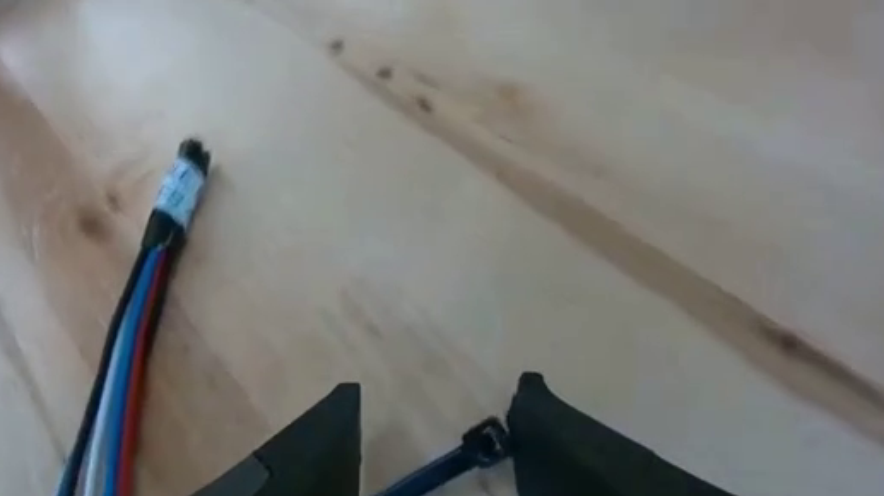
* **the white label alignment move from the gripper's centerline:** Left by 0.065 meters, up by 0.035 meters.
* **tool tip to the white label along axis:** 0.049 meters.
